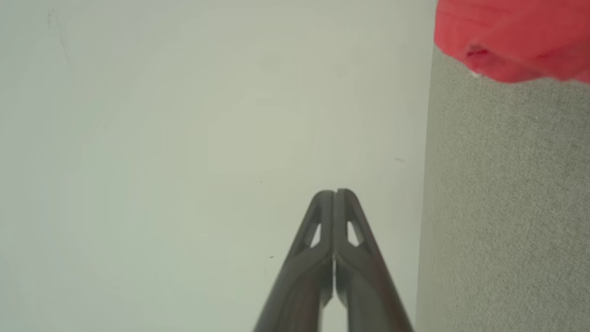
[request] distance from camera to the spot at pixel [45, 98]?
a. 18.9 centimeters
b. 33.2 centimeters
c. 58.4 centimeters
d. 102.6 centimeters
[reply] c
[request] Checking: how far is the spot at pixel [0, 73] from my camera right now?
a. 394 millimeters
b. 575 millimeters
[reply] b
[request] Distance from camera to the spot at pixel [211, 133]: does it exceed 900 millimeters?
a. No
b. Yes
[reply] a
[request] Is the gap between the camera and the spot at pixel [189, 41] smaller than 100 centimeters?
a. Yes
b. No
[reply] a
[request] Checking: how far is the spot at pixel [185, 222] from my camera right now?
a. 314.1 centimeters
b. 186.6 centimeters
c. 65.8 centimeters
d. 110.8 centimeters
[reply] c
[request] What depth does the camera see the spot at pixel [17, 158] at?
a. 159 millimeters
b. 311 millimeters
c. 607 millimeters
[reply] c
